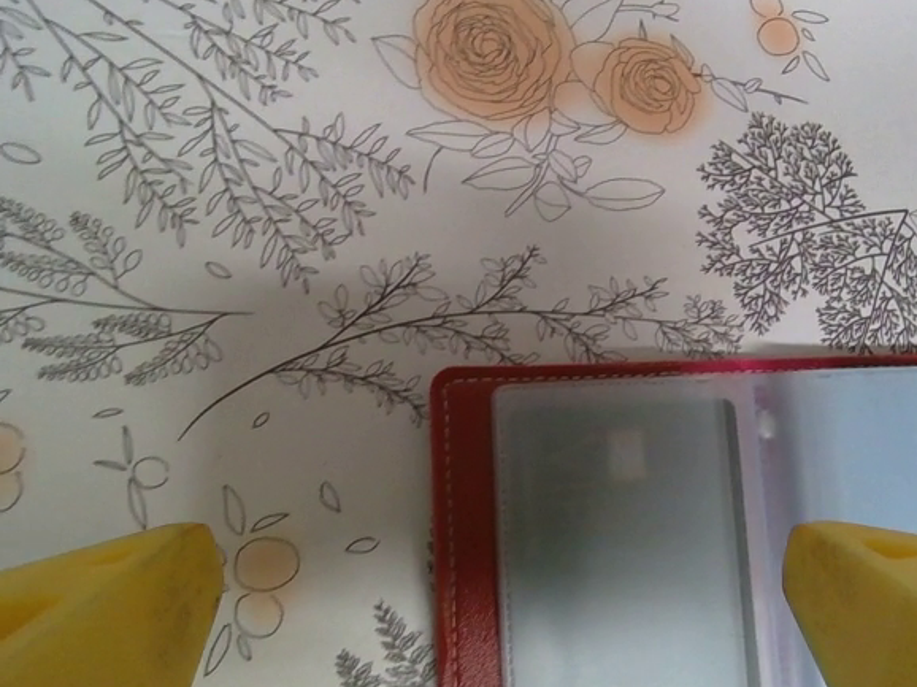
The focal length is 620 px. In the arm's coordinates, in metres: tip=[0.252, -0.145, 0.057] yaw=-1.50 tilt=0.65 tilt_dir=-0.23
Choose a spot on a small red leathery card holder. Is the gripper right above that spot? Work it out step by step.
Small red leathery card holder: pixel (619, 502)
Where the gripper would land: (484, 514)
Gap right in the picture ≈ 0.028 m
Gap up in the picture ≈ 0.001 m
Picture right, in the arm's axes = (cos(yaw), sin(yaw)) = (cos(-1.50), sin(-1.50)) = (0.071, -0.997)
Picture up, in the arm's axes = (-sin(yaw), cos(yaw)) = (0.997, 0.071)
Move = gap right × picture right + gap up × picture up = 0.028 × (0.071, -0.997) + 0.001 × (0.997, 0.071) = (0.003, -0.028) m
New position = tip + move = (0.252, -0.145) + (0.003, -0.028) = (0.255, -0.173) m
Distance to move = √(0.003² + (-0.028)²) = 0.028 m
Lined up (within 0.02 m)? 0.028 ≥ 0.02, so no
